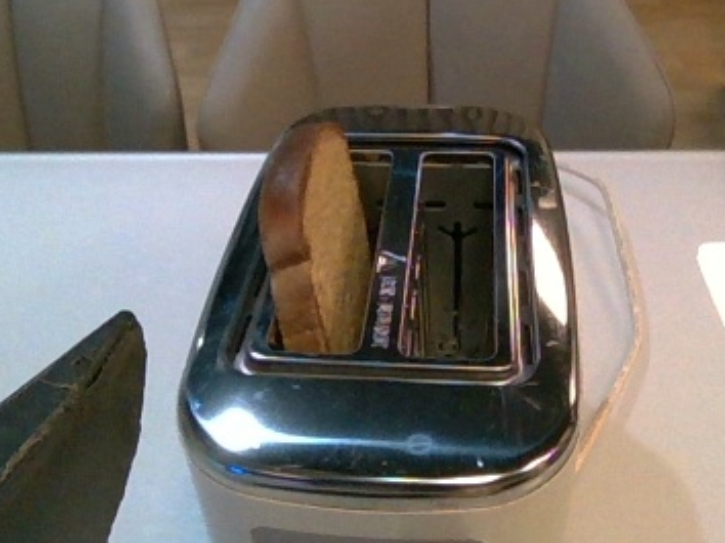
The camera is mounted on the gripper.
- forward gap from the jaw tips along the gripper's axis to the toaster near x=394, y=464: 0.107 metres.
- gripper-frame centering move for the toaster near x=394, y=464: Left: 0.014 metres; down: 0.151 metres.
